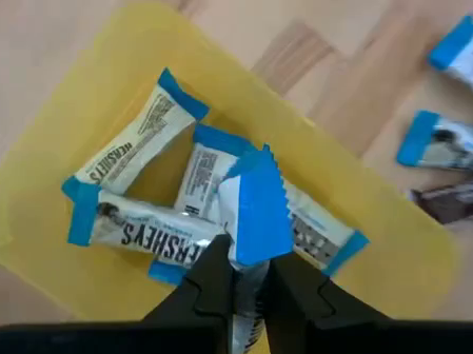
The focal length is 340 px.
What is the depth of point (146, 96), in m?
0.206
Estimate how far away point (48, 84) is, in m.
0.203
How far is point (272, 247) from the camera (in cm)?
7.7
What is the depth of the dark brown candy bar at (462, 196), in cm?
20.4
